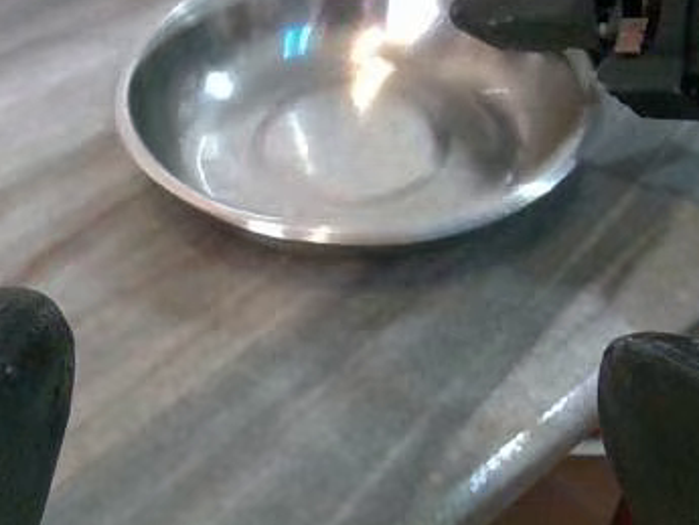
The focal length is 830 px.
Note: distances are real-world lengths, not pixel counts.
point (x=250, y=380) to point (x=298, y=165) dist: 10.3cm.
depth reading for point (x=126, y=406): 20.5cm.
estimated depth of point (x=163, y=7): 41.4cm.
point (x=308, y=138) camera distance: 30.7cm.
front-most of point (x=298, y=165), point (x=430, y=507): Point (x=430, y=507).
